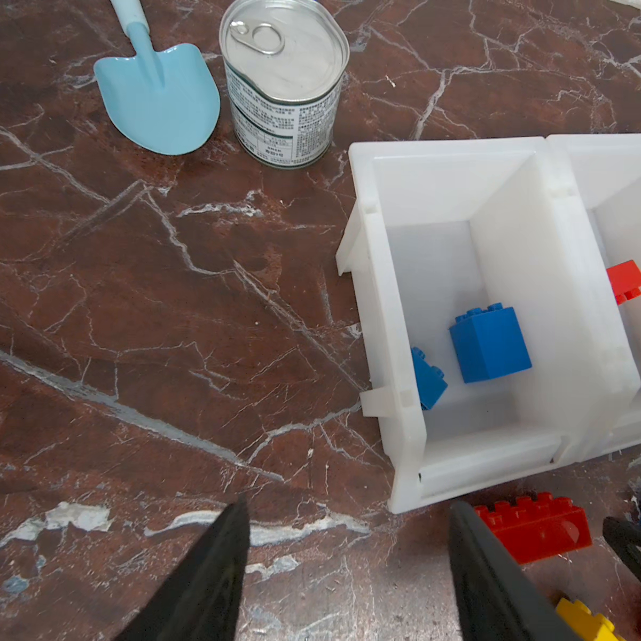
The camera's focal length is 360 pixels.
Prompt: Which of these is nearer to the robot's fingertips: the blue lego at (486, 337) or the tin can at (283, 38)?
Response: the blue lego

